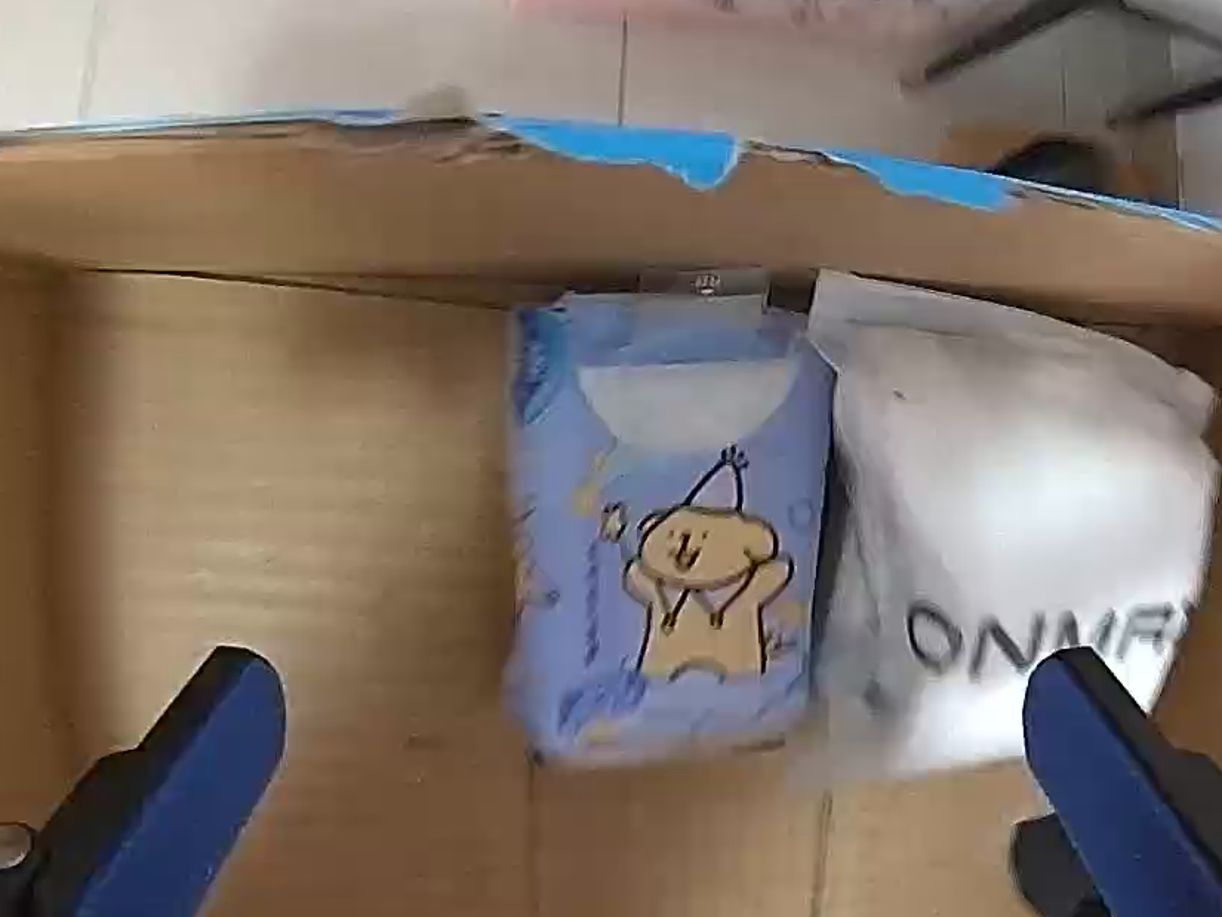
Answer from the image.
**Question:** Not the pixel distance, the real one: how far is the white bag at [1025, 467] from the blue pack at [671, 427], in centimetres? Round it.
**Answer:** 7

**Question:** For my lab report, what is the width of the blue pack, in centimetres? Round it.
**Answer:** 7

